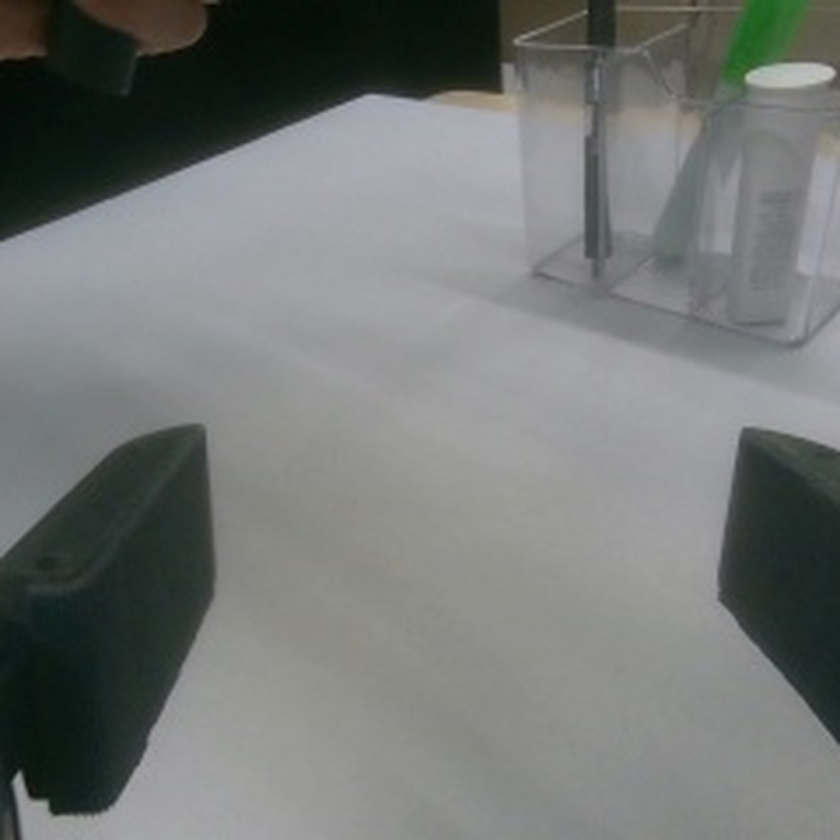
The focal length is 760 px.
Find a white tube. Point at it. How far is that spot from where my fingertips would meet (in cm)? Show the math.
Where the fingertips would meet: pixel (457, 464), depth ≈ 11.2 cm
White tube: pixel (782, 85), depth ≈ 24.3 cm
Forward = object depth - fingertip depth = 24.3 - 11.2 = 13.1 cm
Right of the fingertips ≈ 11.5 cm
Down from the fingertips ≈ -11.4 cm
Distance = √(forward² + right² + down²) = √(13.1² + 11.5² + (-11.4)²) = 20.8 cm
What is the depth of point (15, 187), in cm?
75.1
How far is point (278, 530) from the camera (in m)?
0.244
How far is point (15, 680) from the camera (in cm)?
6.6
